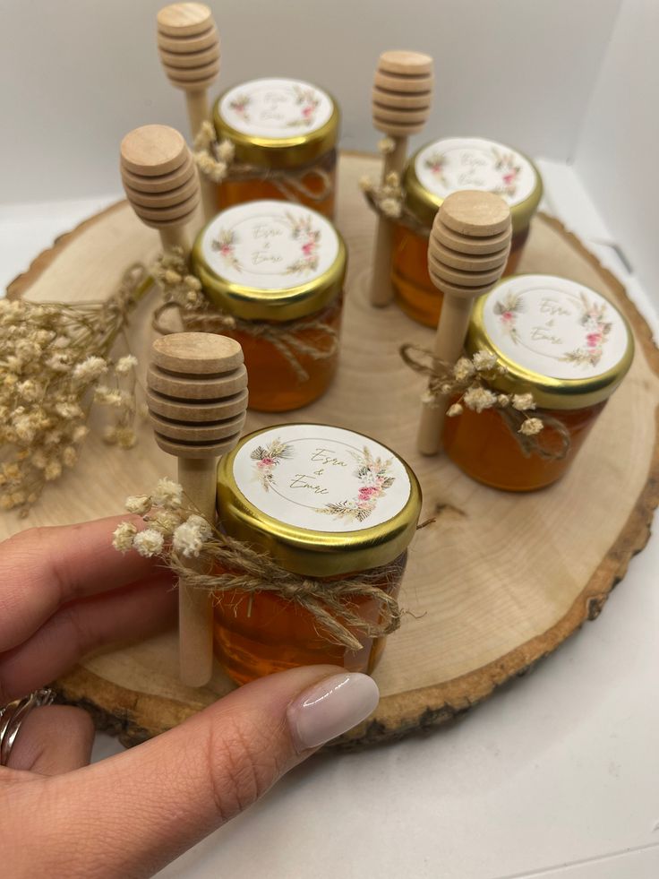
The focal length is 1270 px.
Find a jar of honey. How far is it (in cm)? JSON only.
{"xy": [311, 538], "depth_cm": 27.1}
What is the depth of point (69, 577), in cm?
30.5
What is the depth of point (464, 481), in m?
0.36
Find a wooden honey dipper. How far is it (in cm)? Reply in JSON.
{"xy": [198, 445], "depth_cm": 25.8}
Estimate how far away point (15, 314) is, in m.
0.34
